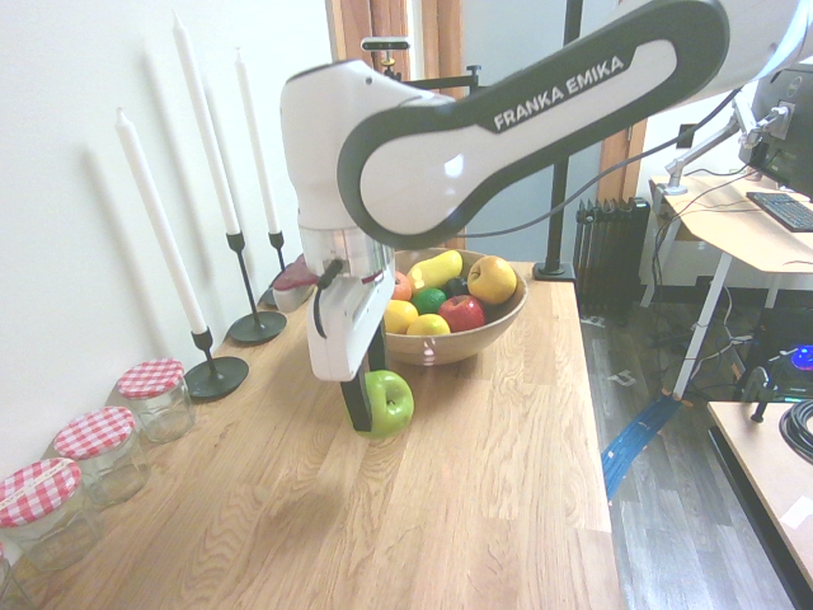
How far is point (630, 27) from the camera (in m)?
0.301
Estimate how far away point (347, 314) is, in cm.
44.2
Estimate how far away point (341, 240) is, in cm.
45.3
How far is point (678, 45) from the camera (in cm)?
30.1
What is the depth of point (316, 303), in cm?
41.8
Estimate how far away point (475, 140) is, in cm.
32.5
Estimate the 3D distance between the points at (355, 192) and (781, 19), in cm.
29.2
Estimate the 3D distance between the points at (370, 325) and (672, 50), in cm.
33.7
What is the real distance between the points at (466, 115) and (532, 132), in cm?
4.4
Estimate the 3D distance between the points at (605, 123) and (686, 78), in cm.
5.3
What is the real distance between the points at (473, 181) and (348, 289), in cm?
16.6
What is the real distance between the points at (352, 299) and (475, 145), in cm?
18.8
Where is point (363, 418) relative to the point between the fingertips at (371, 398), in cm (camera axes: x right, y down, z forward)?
-0.6, 1.5, -3.7
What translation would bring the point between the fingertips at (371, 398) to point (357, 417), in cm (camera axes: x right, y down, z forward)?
-1.3, 1.4, -3.7
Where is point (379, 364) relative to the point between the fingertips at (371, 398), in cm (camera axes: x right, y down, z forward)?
0.8, -3.8, 1.6
